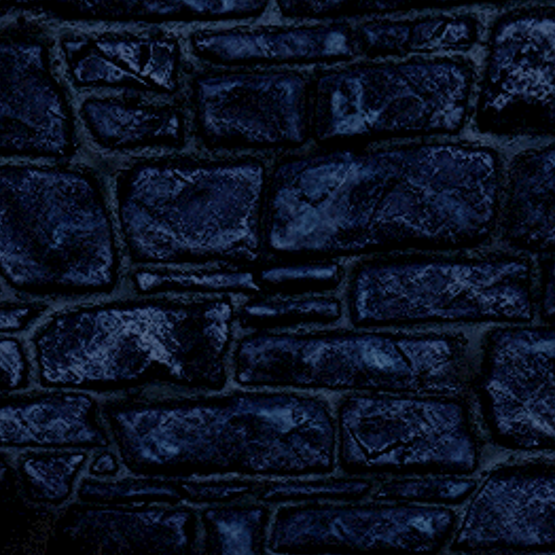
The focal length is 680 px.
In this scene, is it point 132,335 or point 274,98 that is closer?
point 274,98

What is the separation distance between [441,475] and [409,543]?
0.57 meters

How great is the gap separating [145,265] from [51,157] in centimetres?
78

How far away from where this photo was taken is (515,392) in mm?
4357

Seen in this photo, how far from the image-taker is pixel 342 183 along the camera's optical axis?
3550 mm

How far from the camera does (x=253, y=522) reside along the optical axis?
470 cm

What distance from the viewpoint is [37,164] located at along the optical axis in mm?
3277

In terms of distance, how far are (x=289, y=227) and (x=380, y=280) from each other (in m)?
0.58

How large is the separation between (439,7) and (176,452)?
9.55ft

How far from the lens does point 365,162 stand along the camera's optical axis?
3507 mm

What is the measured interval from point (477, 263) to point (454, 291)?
0.63ft

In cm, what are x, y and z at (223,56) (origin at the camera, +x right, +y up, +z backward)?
(-25, 105, -312)

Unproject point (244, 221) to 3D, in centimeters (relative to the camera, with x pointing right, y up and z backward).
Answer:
(-18, 30, -360)

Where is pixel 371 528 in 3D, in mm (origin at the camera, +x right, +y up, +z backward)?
(508, -1490, -4804)

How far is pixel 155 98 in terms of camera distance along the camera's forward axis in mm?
3186

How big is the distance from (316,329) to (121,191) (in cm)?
134

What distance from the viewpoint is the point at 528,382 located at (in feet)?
14.2

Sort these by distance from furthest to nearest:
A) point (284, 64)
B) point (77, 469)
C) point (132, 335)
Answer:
point (77, 469)
point (132, 335)
point (284, 64)

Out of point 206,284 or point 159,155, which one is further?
point 206,284

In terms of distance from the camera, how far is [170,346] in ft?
13.0

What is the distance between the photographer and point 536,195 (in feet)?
12.2

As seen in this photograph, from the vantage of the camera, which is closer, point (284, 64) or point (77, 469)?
point (284, 64)

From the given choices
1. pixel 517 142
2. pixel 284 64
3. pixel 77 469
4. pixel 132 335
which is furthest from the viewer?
pixel 77 469
